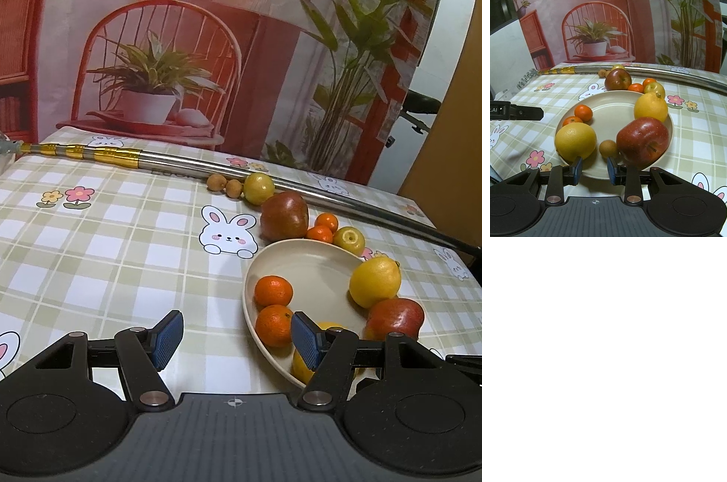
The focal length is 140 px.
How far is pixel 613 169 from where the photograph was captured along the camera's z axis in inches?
4.00

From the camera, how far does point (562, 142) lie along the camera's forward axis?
17.2 centimetres

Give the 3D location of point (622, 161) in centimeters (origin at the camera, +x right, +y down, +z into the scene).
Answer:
(1.9, 6.0, 18.5)

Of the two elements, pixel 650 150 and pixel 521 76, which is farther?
pixel 521 76

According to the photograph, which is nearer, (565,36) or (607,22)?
(607,22)

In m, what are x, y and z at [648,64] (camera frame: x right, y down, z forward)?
(0.163, -0.212, 0.498)

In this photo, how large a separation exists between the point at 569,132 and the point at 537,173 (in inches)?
4.07

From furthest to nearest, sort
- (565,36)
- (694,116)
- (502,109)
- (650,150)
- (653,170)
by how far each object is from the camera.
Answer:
(565,36) → (694,116) → (650,150) → (502,109) → (653,170)

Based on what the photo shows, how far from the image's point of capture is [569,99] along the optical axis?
1.172ft

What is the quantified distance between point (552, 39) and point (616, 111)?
76.9 cm

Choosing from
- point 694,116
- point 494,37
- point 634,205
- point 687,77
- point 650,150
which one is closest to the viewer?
point 634,205

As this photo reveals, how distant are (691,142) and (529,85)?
1.995ft

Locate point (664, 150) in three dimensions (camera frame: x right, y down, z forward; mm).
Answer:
(74, 41, 165)

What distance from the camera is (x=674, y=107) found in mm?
277

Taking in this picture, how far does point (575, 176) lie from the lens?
92mm

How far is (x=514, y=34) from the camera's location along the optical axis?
95.5cm

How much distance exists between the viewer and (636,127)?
0.161 metres

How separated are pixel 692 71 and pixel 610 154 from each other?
1.487 ft

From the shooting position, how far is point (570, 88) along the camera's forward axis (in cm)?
41.1

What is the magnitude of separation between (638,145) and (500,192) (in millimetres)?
139

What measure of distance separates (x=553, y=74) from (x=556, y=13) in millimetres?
440

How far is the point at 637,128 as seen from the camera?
0.160 meters

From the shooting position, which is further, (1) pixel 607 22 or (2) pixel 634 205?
(1) pixel 607 22
